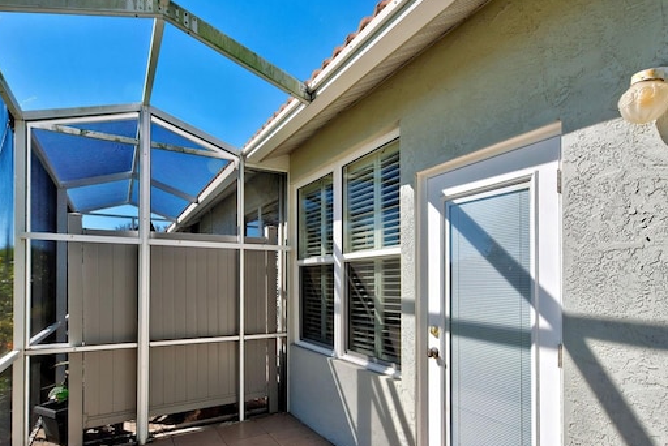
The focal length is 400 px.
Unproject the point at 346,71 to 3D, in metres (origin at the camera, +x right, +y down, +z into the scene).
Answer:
(0.09, -1.11, 2.96)

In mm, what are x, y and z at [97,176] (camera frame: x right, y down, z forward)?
(-2828, -550, 4646)

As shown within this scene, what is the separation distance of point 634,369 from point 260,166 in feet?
13.4

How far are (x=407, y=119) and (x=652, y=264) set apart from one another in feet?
6.02

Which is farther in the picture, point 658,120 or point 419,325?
point 419,325

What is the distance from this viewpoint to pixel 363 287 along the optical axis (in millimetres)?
3612

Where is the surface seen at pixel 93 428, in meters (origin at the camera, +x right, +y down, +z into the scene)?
(-2.41, 2.05, 3.77)

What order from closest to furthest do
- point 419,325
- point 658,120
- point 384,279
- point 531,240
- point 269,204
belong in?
1. point 658,120
2. point 531,240
3. point 419,325
4. point 384,279
5. point 269,204

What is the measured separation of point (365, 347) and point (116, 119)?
3.45m

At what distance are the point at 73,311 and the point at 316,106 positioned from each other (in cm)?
304

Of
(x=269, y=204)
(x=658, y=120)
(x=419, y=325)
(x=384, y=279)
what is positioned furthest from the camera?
(x=269, y=204)

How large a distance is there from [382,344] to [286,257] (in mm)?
1895

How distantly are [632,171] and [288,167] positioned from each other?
12.3ft

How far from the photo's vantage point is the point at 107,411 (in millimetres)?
3794

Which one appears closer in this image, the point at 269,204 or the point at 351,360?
the point at 351,360

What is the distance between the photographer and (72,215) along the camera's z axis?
3.79 metres

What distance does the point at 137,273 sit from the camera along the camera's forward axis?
4060 mm

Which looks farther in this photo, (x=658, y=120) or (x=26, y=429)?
(x=26, y=429)

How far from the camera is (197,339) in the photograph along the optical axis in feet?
14.0

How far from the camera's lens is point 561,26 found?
80.5 inches

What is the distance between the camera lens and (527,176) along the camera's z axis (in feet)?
7.24

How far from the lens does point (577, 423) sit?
1.85 metres

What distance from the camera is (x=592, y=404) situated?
1794 millimetres
